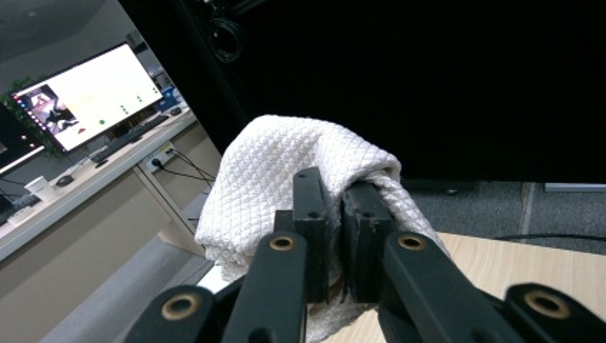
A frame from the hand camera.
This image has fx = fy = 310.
In this picture, how far from the camera is the point at (353, 143)? I need it in meters.
Answer: about 0.10 m
Is the camera closer to the point at (200, 43) than to the point at (569, 253)?
Answer: nope
Give the 3D distance separating the point at (57, 22) and the point at (569, 253). I need it in meters.
Answer: about 7.06 m
Report the depth value at the point at (528, 185). I need it in meters.
Answer: about 1.23 m
